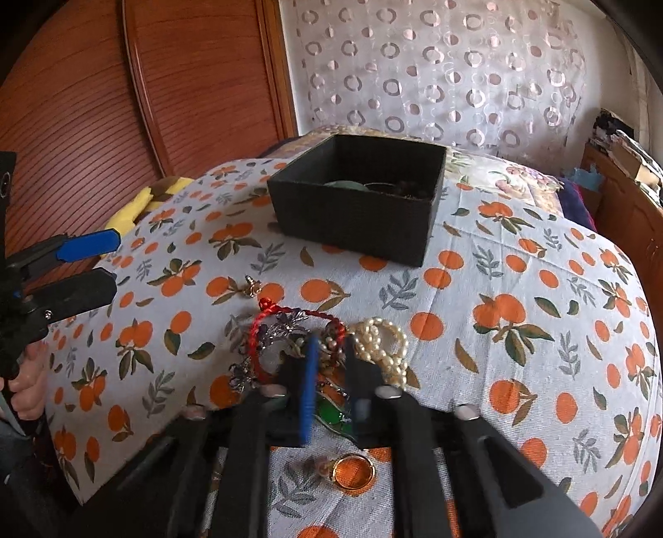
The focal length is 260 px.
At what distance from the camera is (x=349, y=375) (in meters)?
0.088

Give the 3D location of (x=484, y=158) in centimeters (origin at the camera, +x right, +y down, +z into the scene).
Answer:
(74.6, -58.6, 97.2)

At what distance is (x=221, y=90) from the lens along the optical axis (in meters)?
0.775

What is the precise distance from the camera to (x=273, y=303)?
17.4cm

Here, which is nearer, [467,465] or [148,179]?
[467,465]

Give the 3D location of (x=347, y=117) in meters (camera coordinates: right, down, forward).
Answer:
(0.142, -1.376, 1.856)

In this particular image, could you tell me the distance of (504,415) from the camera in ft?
0.334

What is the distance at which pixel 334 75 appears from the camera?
160.1 cm

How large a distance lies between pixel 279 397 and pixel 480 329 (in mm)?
131

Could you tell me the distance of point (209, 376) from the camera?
0.461 feet

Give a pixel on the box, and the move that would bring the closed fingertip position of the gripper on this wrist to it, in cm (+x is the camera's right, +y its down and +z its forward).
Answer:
(356,207), offset (1.7, -8.5, 3.9)

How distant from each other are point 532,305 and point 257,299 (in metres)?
0.206

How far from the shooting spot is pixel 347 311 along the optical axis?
0.165 metres

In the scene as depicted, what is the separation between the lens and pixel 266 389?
0.077m

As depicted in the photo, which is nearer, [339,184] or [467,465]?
[467,465]

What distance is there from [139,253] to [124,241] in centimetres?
7.9

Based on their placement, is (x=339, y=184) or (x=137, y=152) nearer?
(x=339, y=184)

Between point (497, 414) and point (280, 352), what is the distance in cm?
13.3
